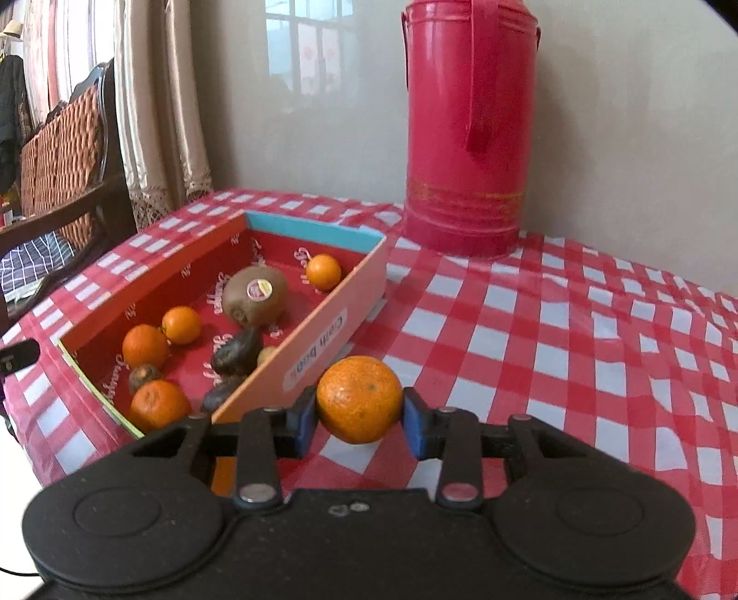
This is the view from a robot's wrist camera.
Q1. Using clock directions with 12 straight ahead, is the kiwi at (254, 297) nearer 3 o'clock or 9 o'clock for someone in front of the camera facing it?
A1. 3 o'clock

Q2. Is it true that the orange at (360, 392) is closer to the camera than the kiwi?
A2. yes

